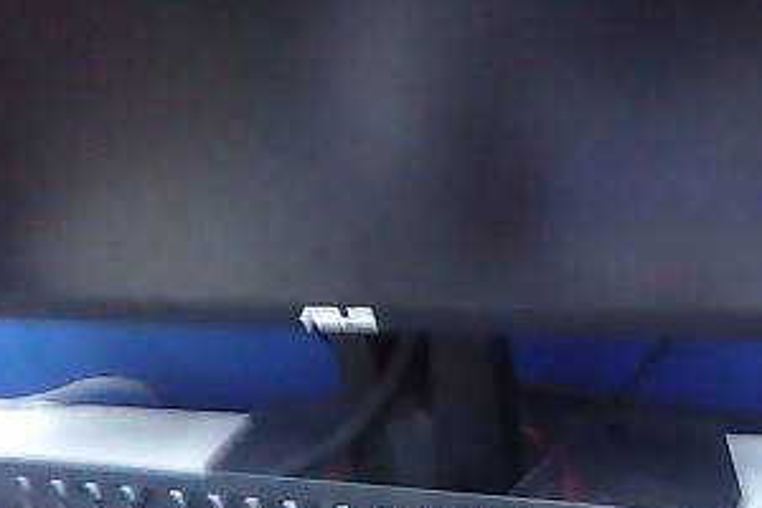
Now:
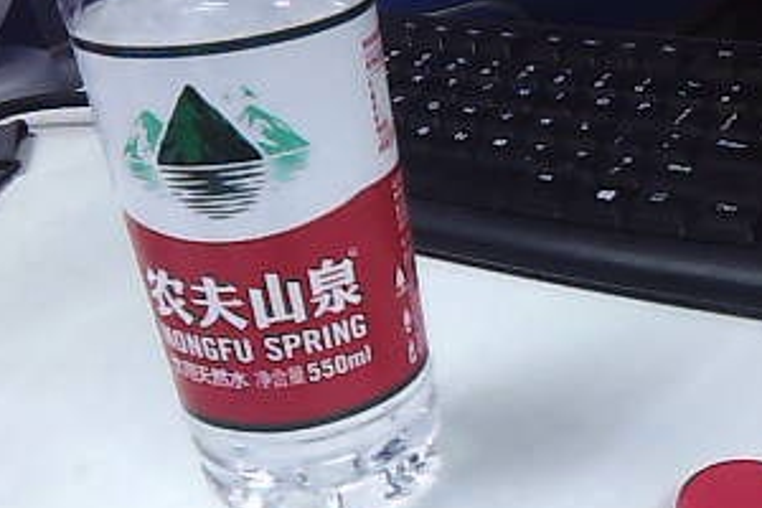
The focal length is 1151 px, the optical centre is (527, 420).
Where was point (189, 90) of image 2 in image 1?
out of view
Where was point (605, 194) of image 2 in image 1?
out of view
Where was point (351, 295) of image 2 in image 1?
out of view
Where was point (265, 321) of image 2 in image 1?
out of view
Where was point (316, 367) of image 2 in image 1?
out of view
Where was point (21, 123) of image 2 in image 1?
out of view
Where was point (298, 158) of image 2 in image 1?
out of view
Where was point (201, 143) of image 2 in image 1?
out of view
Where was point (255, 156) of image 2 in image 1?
out of view
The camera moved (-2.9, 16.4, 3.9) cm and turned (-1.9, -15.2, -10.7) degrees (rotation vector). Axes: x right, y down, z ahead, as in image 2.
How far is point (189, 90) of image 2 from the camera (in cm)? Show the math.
Same point in image 1: out of view, so can't triangulate
Estimated depth ≈ 22.3 cm
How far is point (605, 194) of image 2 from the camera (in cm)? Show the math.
Same point in image 1: out of view, so can't triangulate
Estimated depth ≈ 39.5 cm
